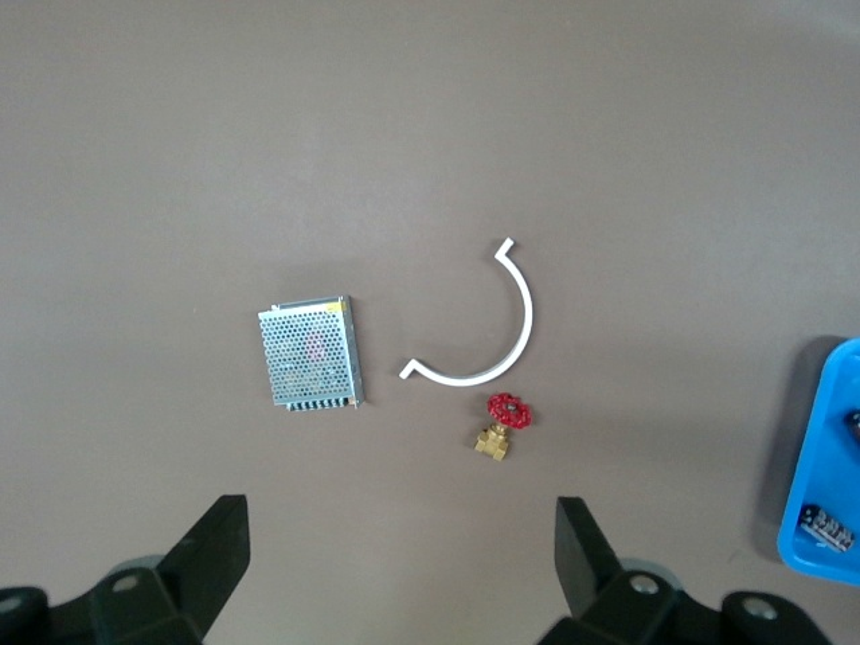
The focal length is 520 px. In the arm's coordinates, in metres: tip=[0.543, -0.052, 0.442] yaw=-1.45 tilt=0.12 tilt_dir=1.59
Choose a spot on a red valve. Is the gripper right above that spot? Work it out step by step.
Red valve: at (508, 410)
Where the gripper would land: (470, 351)
Gap right in the picture ≈ 0.043 m
Gap up in the picture ≈ -0.062 m
Picture right, in the arm's axes = (cos(yaw), sin(yaw)) = (cos(-1.45), sin(-1.45)) = (0.121, -0.993)
Picture up, in the arm's axes = (-sin(yaw), cos(yaw)) = (0.993, 0.121)
Move = gap right * picture right + gap up * picture up = 0.043 * (0.121, -0.993) + (-0.062) * (0.993, 0.121) = (-0.056, -0.050) m
Goal = tip + move = (0.543, -0.052) + (-0.056, -0.050) = (0.487, -0.102) m
Length of the move = sqrt((-0.056)^2 + (-0.050)^2) = 0.075 m
Lined up (within 0.02 m)? 0.075 >= 0.02, so no
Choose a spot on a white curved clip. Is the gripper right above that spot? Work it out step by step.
White curved clip: at (458, 382)
Where the gripper would land: (470, 351)
Gap right in the picture ≈ -0.013 m
Gap up in the picture ≈ -0.032 m
Picture right, in the arm's axes = (cos(yaw), sin(yaw)) = (cos(-1.45), sin(-1.45)) = (0.121, -0.993)
Picture up, in the arm's axes = (-sin(yaw), cos(yaw)) = (0.993, 0.121)
Move = gap right * picture right + gap up * picture up = -0.013 * (0.121, -0.993) + (-0.032) * (0.993, 0.121) = (-0.033, 0.009) m
Goal = tip + move = (0.543, -0.052) + (-0.033, 0.009) = (0.510, -0.043) m
Length of the move = sqrt((-0.033)^2 + 0.009^2) = 0.034 m
Lined up (within 0.02 m)? 0.034 >= 0.02, so no
